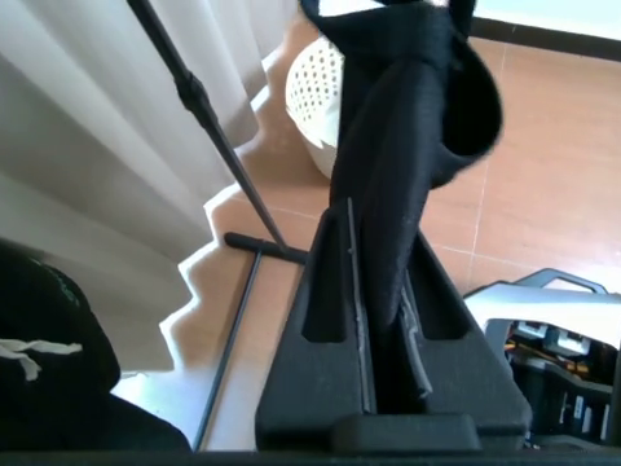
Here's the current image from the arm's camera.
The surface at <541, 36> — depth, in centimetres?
About 137.2 cm from the camera.
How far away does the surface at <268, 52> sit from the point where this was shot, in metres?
1.441 m, roughly.
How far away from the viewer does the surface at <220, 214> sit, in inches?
54.2 in or so.
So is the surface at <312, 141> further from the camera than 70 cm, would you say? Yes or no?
yes
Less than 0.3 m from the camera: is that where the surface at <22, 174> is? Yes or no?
no
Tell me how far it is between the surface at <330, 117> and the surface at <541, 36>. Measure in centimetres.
I get 77.7 cm.
